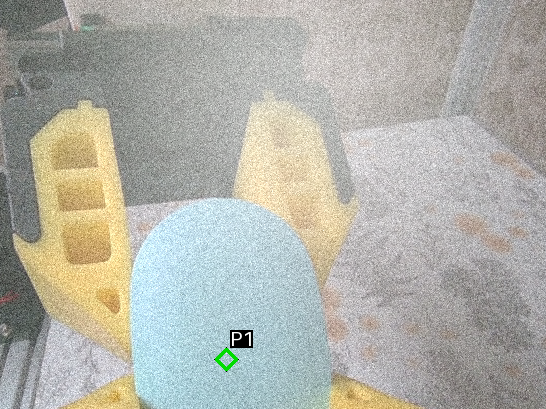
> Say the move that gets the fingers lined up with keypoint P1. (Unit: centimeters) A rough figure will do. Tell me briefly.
Move 0 centimeters left and 2 centimeters up to align with keypoint P1.
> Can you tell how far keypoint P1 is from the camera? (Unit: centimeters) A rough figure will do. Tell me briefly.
Roughly 8 centimeters from the viewpoint.
